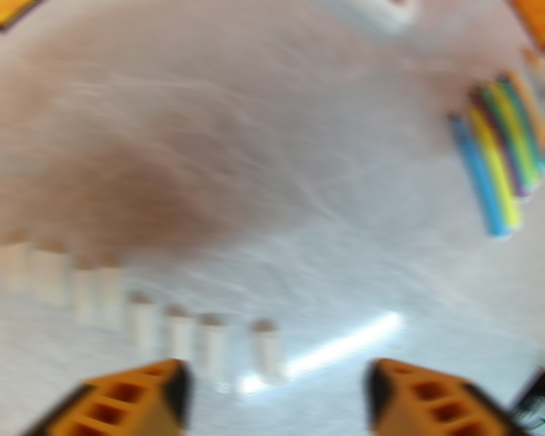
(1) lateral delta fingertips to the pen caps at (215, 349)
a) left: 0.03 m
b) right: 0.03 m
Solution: a
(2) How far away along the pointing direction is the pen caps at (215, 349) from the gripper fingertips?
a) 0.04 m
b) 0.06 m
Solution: b
